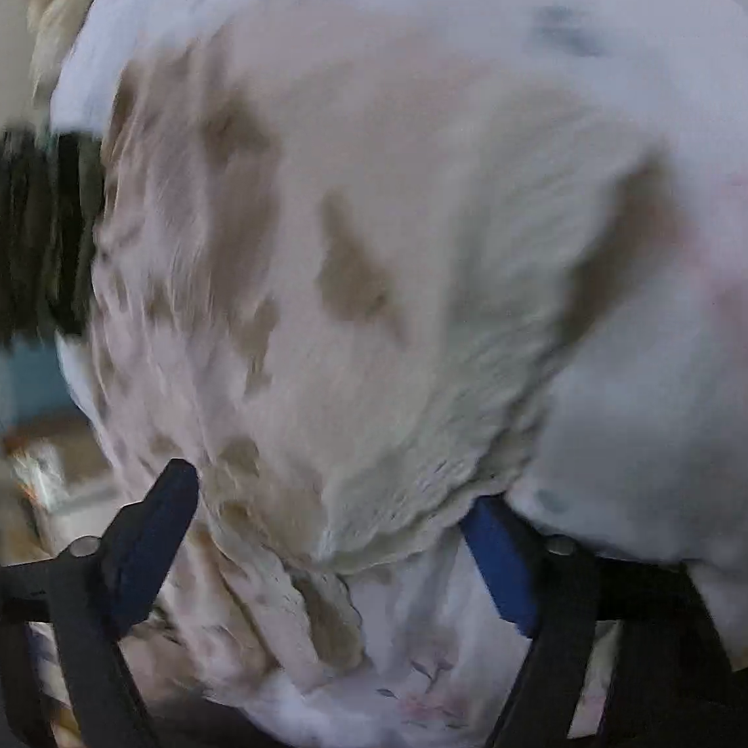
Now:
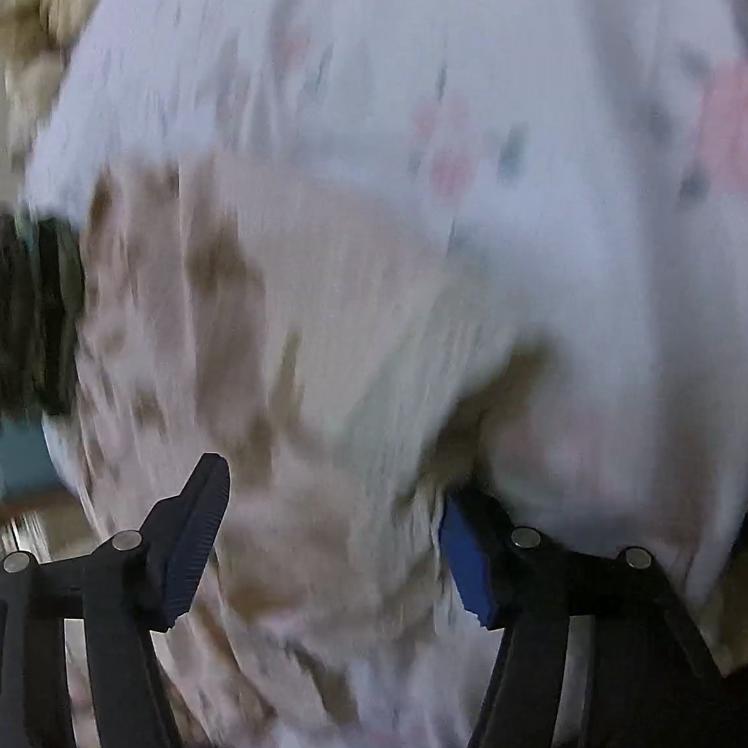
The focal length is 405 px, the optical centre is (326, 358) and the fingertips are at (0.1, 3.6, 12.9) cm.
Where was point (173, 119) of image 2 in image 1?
out of view
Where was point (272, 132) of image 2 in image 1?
out of view
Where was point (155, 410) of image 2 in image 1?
[166, 301]
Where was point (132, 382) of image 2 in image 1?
[145, 274]
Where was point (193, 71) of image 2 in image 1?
out of view
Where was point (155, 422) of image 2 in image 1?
[166, 315]
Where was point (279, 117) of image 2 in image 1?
out of view
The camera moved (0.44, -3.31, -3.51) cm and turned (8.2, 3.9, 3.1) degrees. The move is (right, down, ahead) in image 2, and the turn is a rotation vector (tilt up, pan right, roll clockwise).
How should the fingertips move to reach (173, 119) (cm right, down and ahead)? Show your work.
In image 1: out of view, so can't triangulate
Estimated depth ≈ 21.5 cm
Right of the camera ≈ -9.9 cm
Down from the camera ≈ -15.5 cm
Offset = (right, down, depth) - fingertips = (-9.9, -15.5, 21.5) - (0.1, 3.6, 12.9) = (-10.0, -19.1, 8.6) cm
Between the fingers? no
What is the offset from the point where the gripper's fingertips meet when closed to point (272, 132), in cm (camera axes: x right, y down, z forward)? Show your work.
In image 1: out of view, so can't triangulate
Estimated depth ≈ 15.1 cm
Right of the camera ≈ -2.3 cm
Down from the camera ≈ -9.6 cm
Offset = (right, down, depth) - fingertips = (-2.3, -9.6, 15.1) - (0.1, 3.6, 12.9) = (-2.4, -13.2, 2.2) cm
Between the fingers? no
